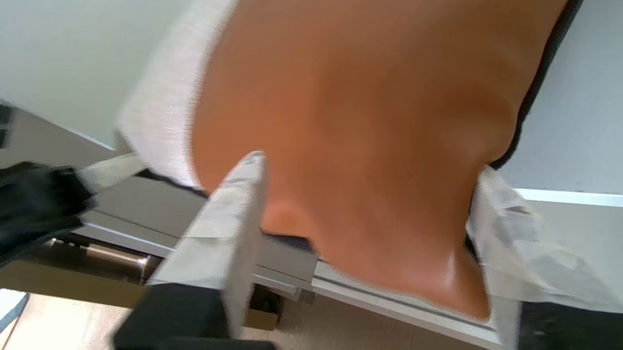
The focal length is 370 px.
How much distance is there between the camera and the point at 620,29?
202 mm

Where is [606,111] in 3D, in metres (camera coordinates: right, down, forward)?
(0.166, -0.036, 0.195)

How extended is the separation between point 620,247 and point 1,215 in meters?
0.765

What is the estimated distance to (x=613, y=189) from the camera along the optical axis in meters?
0.180

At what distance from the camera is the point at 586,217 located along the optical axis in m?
0.569

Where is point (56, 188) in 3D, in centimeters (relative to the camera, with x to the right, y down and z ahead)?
(-22.1, 1.2, 32.7)

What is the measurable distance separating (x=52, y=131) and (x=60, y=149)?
0.024 meters

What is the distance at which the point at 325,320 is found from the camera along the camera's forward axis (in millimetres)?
861

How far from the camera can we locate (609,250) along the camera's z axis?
53.2 cm

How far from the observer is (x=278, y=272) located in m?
0.787

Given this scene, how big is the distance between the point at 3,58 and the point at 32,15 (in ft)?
0.199

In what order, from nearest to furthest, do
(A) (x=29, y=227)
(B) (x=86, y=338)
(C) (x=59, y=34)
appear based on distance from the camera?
(A) (x=29, y=227), (C) (x=59, y=34), (B) (x=86, y=338)

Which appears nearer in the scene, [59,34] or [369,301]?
[59,34]

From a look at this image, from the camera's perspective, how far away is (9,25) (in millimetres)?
428

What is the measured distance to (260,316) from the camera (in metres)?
0.916

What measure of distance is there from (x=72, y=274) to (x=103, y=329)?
132.3 cm

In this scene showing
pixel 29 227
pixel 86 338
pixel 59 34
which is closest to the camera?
pixel 29 227

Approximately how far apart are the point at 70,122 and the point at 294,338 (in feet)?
2.250

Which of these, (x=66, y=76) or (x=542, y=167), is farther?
(x=66, y=76)

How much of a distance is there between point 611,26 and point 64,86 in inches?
21.72

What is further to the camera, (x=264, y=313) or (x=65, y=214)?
(x=264, y=313)

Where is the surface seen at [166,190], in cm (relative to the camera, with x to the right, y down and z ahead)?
(-23.3, 2.6, 60.1)

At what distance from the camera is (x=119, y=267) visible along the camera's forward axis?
0.710 metres
